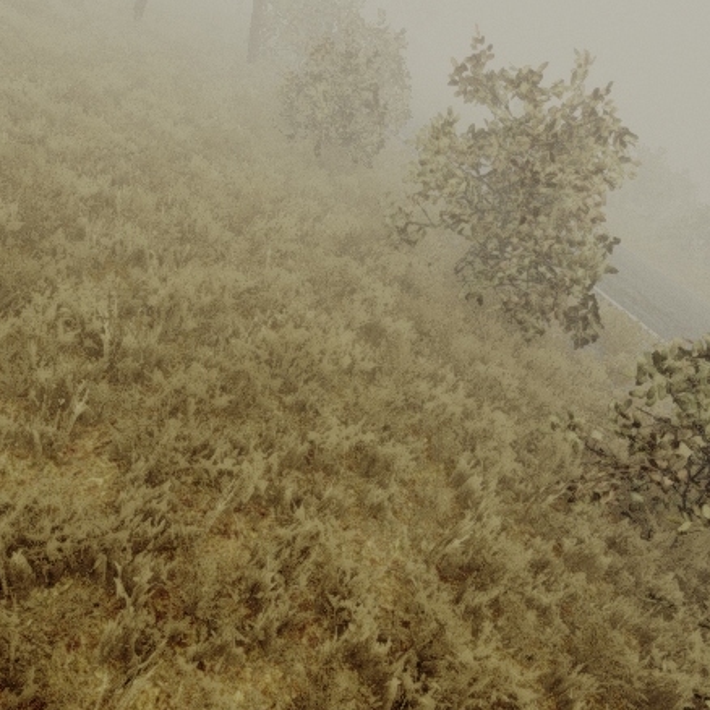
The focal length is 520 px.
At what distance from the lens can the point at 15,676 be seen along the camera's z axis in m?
2.36

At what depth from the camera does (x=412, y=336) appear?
6.27 m

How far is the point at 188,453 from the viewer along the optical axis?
11.1ft

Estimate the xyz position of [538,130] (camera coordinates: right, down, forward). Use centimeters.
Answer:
(236, -292, 672)

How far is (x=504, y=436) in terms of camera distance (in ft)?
17.0

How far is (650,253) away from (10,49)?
20808 mm

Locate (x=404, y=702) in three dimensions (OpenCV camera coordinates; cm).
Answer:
(26, 194, 304)

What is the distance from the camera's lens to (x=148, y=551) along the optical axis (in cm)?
308

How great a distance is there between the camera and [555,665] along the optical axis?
13.2ft

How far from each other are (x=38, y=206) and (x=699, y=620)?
22.2ft

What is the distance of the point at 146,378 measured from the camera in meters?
4.24

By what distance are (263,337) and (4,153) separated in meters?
3.30

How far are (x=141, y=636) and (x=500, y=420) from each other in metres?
3.74

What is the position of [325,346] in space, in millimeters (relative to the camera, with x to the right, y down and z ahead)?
(-288, -92, 4736)

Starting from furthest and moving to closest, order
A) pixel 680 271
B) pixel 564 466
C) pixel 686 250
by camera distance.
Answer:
pixel 686 250 → pixel 680 271 → pixel 564 466

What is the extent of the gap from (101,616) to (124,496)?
25.1 inches

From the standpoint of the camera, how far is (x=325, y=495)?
3.73 meters

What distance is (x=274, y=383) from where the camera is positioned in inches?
165

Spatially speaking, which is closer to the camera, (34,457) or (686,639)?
(34,457)

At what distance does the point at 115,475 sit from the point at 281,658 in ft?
5.19

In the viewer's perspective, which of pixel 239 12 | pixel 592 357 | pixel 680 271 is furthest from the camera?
pixel 239 12

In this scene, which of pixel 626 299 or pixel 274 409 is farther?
pixel 626 299
